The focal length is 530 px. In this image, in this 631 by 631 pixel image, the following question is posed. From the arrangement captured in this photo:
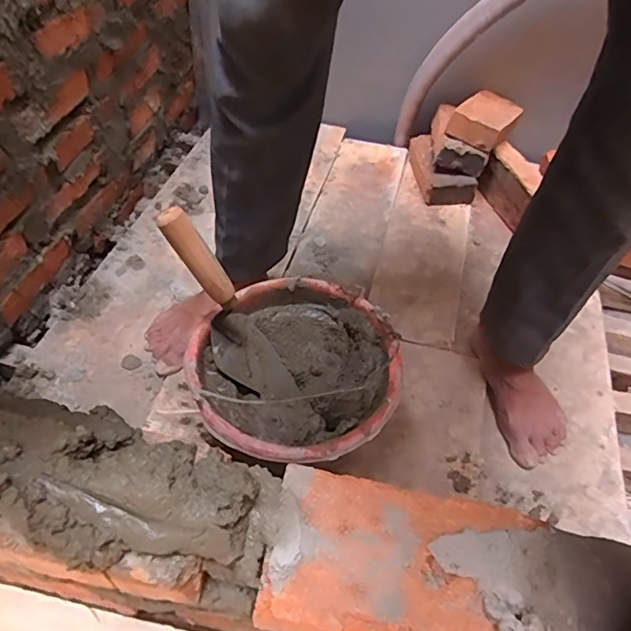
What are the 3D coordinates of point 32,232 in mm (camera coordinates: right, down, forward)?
(-414, -122, 772)

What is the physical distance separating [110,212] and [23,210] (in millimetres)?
238

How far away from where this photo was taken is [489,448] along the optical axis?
28.36 inches

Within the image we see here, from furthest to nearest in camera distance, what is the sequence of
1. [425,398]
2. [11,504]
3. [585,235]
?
1. [425,398]
2. [585,235]
3. [11,504]

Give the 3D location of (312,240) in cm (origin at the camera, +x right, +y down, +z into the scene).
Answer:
(-0.6, -13.9, 97.2)

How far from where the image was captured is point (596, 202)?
527 mm

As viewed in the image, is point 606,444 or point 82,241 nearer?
point 606,444

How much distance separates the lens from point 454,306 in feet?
2.873

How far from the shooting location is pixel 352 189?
109.3cm

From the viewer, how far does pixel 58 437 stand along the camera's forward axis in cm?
34.9

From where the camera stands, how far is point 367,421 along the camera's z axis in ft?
1.829

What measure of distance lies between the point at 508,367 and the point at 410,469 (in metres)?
0.209

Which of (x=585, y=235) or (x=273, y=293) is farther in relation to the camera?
(x=273, y=293)

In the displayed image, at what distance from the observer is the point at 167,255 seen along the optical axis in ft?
3.018

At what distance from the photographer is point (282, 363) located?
0.680 metres

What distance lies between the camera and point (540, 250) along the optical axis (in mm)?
605

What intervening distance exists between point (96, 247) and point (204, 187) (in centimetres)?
24.2

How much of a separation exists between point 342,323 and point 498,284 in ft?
0.691

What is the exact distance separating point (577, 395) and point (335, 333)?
0.392 metres

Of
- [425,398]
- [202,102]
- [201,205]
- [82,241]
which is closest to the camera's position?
[425,398]

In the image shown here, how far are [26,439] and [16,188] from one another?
483 millimetres

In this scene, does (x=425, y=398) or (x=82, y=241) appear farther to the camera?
(x=82, y=241)

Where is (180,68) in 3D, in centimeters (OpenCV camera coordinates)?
(-29.1, -53.1, 113.5)
